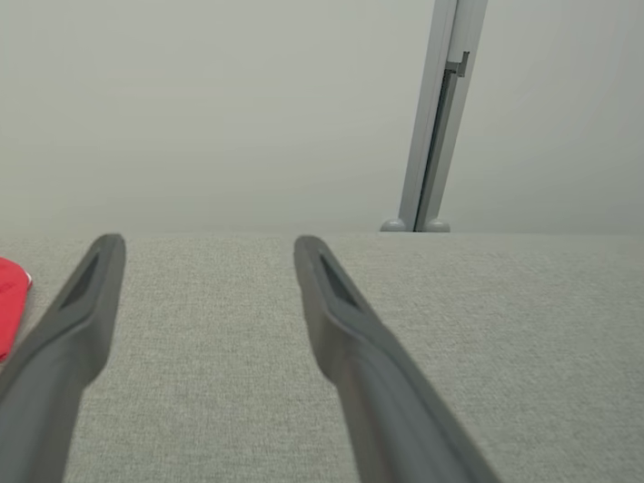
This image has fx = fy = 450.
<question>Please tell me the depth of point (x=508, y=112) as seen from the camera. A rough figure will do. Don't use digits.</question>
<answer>Seven hundred twelve millimetres</answer>
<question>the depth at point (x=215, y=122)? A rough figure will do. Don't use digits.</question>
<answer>Six hundred forty-five millimetres</answer>
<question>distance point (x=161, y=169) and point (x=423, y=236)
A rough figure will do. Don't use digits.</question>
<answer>Four hundred seventeen millimetres</answer>
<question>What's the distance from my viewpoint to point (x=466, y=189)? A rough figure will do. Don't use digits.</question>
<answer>Seven hundred sixty-six millimetres</answer>
